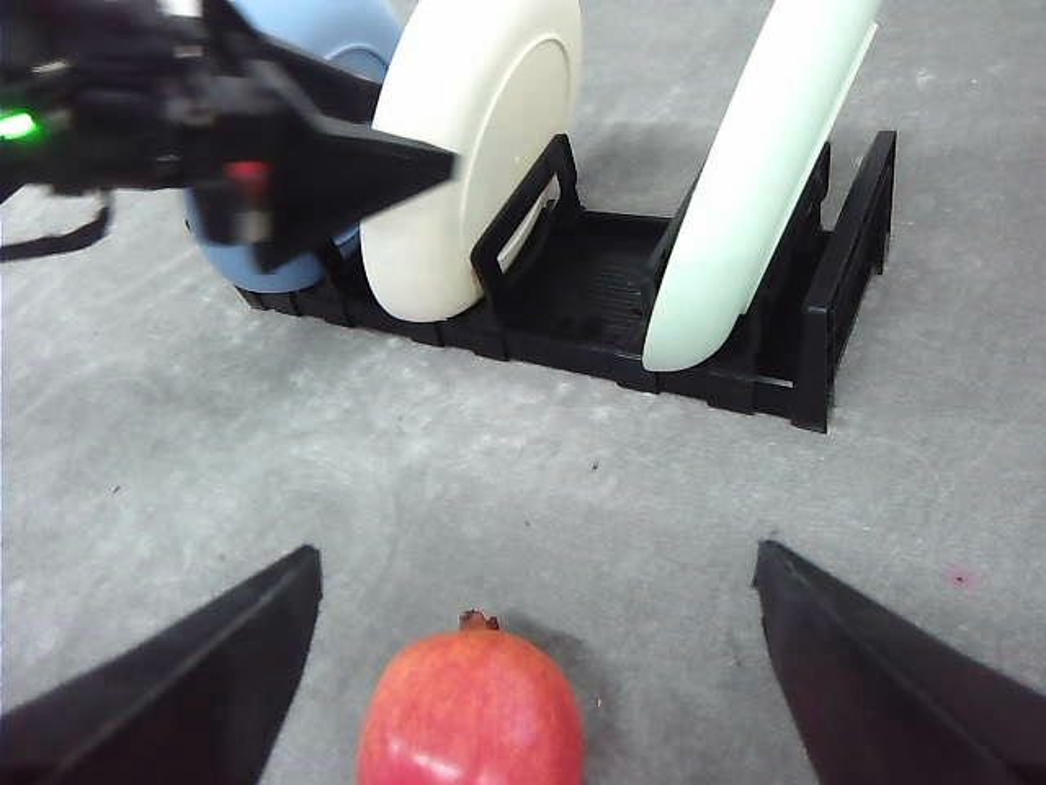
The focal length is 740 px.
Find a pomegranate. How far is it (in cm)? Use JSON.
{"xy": [473, 713], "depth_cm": 23.7}
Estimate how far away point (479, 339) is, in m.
0.424
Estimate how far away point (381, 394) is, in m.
0.441
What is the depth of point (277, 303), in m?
0.515
